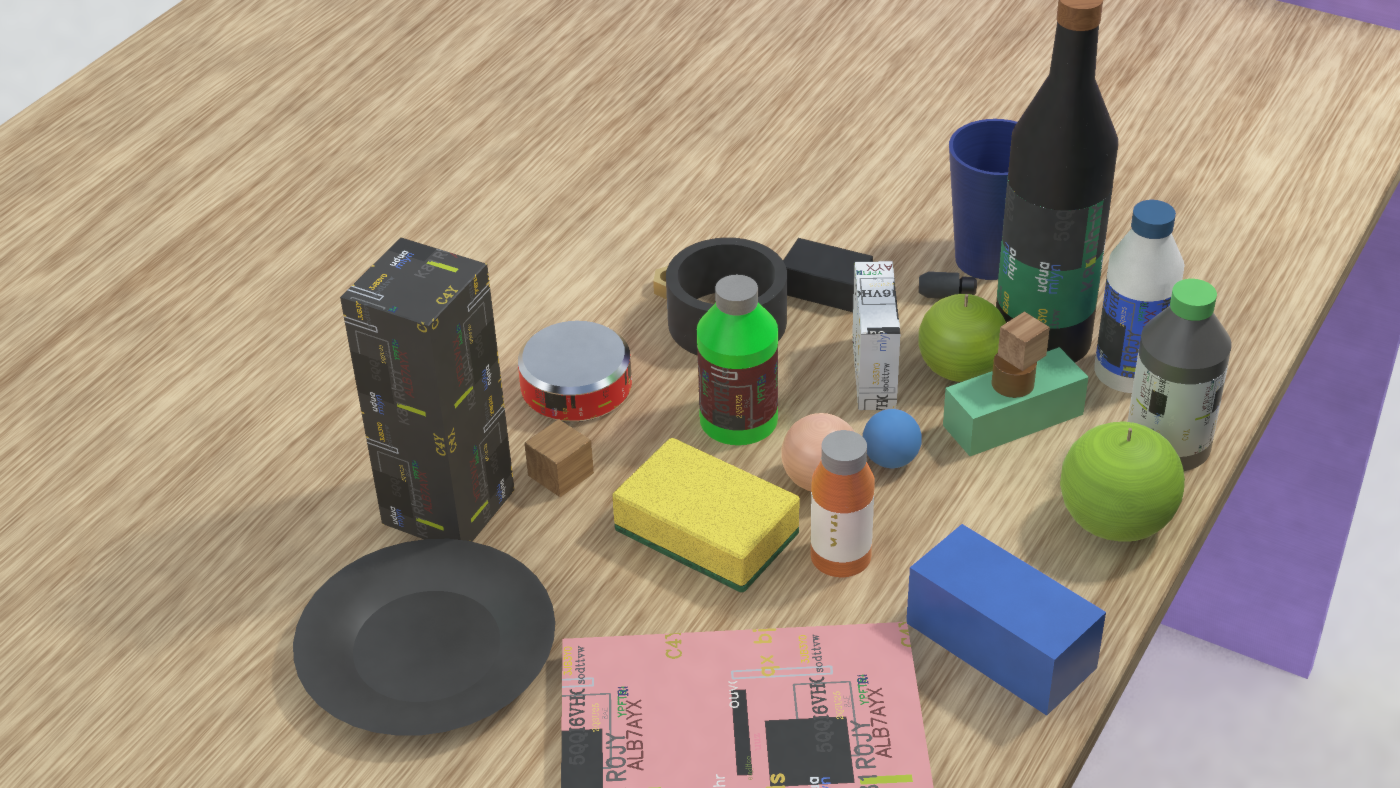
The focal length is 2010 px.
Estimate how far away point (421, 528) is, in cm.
140.9
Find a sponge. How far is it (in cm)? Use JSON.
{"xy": [706, 514], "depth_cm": 137.7}
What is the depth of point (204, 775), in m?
1.266
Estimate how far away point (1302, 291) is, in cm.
159.9
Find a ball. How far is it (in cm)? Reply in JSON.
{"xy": [892, 438], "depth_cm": 143.0}
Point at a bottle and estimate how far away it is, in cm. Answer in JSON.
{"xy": [1136, 290], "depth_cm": 145.0}
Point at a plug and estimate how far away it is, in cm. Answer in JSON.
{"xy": [945, 284], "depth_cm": 158.9}
